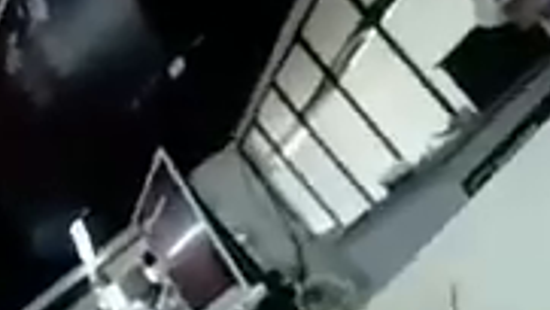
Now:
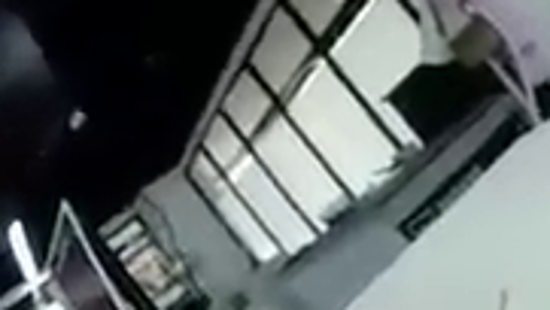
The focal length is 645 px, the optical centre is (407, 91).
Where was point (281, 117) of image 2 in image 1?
[334, 88]
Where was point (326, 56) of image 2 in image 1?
[377, 26]
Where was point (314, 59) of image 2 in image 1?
[365, 30]
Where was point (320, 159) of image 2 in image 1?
[374, 129]
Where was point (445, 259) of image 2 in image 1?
[523, 190]
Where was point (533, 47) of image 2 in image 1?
out of view
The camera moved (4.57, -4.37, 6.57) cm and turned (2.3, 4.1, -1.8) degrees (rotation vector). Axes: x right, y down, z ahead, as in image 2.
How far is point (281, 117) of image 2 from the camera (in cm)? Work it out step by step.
In image 1: (334, 88)
Lens distortion: small
With the camera's turn undone = (334, 88) rotated by (-2.3, -4.1, 1.8) degrees = (286, 111)
Parallax in y = 111 − 117 = -6 px, too small to triangulate
Depth ≈ 515.0 cm
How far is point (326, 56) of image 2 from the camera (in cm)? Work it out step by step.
In image 1: (377, 26)
Lens distortion: small
With the camera's turn undone = (377, 26) rotated by (-2.3, -4.1, 1.8) degrees = (332, 50)
Parallax in x = 332 − 326 = 6 px, too small to triangulate
Depth ≈ 459.5 cm
